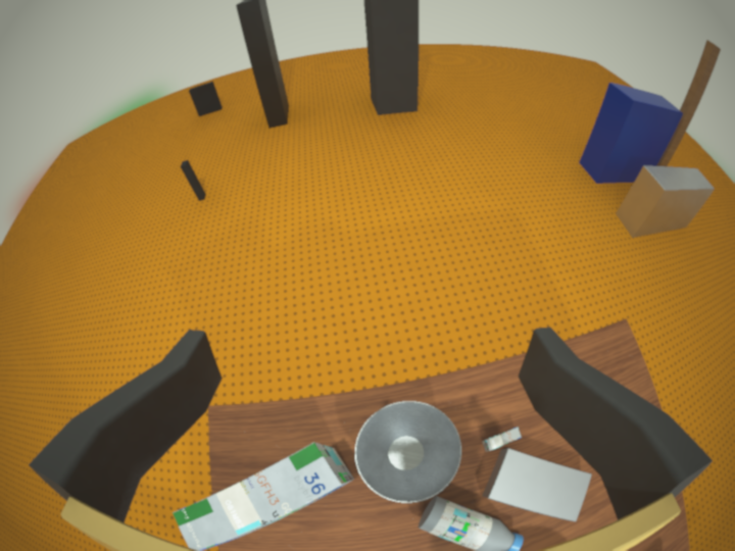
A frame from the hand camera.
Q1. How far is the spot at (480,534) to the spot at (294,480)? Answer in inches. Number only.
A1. 9.6

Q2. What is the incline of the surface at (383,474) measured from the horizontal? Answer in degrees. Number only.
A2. 52

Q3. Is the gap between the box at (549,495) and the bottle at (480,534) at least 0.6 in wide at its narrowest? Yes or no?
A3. Yes.

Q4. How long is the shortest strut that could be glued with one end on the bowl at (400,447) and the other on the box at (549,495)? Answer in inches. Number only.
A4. 2.7

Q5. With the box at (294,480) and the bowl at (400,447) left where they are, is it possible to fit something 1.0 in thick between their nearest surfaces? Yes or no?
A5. No.

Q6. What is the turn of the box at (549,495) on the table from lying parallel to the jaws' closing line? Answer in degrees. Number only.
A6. 27

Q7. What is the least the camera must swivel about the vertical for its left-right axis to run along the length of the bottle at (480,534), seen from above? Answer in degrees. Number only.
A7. 29

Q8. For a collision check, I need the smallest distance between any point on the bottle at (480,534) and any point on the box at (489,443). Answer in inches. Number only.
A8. 3.5

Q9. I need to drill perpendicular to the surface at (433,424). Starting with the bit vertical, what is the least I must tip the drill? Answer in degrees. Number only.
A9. 56

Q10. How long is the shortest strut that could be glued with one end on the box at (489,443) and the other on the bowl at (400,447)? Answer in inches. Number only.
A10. 2.3

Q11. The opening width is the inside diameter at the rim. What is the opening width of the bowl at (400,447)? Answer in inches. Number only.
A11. 5.2

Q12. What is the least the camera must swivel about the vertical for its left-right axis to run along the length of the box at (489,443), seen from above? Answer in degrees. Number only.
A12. 14

